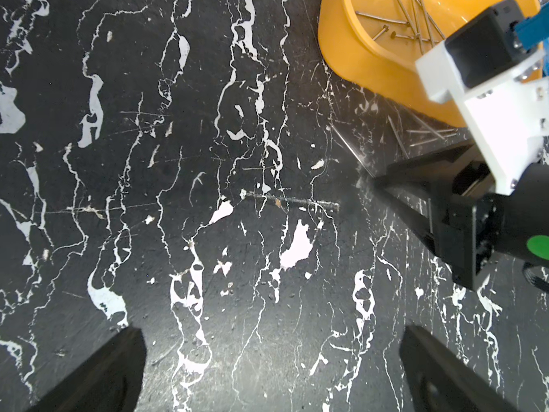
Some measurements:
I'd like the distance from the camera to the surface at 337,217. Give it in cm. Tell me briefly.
Somewhere near 25.9 centimetres.

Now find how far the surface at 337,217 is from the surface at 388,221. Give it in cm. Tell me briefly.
I'd say 6.0 centimetres.

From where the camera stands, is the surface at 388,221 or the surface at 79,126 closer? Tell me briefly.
Going with the surface at 79,126.

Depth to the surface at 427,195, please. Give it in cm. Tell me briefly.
Around 20.5 centimetres.

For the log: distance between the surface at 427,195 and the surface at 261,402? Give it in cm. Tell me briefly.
Straight line: 20.1 centimetres.

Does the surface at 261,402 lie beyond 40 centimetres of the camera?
No

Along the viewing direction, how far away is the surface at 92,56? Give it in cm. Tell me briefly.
It's 19.5 centimetres away.

